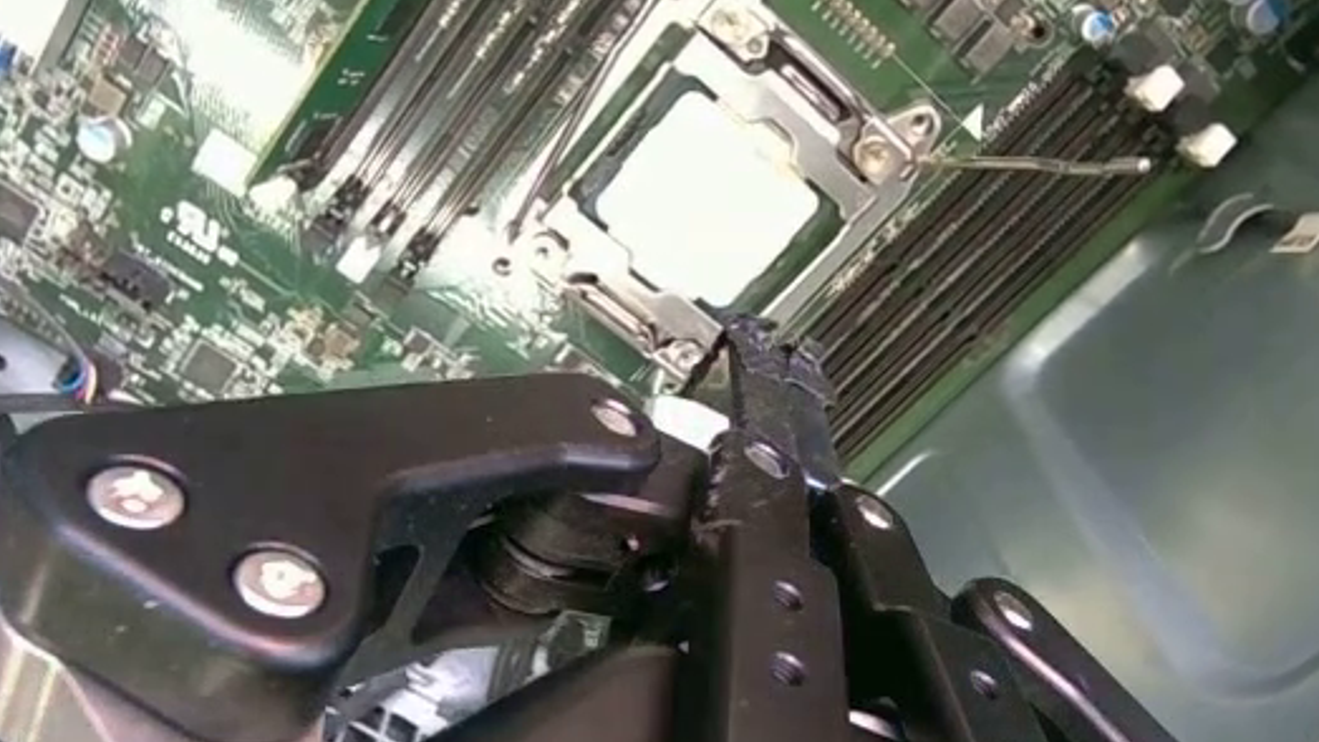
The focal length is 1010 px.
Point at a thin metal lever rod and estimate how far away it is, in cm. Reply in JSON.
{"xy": [1042, 162], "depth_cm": 24.0}
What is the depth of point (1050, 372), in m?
0.26
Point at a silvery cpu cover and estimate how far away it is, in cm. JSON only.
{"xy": [641, 301], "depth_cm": 25.4}
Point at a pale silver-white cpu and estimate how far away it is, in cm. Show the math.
Position in the image: (702, 190)
Edge pixels: (639, 270), (772, 136)
Apparent span = √((772 - 639)² + (270 - 136)²) = 189 px
Actual span ≈ 4.5 cm
Distance from the camera = focal length × actual span / apparent span = 1010 × 4.5 / 189 = 24.0 cm
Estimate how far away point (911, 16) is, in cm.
22.7
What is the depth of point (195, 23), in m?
0.22
